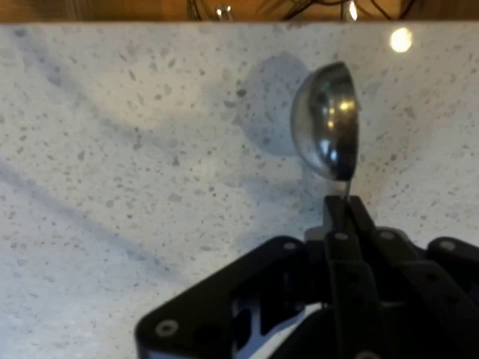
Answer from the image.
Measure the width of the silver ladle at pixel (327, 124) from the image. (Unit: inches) 1.0 in.
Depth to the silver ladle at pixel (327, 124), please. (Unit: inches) 5.1 in.
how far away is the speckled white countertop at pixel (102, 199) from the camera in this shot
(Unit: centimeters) 15.1 cm.
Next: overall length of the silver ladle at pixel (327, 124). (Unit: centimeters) 4.2 cm.
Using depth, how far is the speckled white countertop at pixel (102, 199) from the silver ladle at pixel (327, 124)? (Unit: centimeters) 9.6 cm.
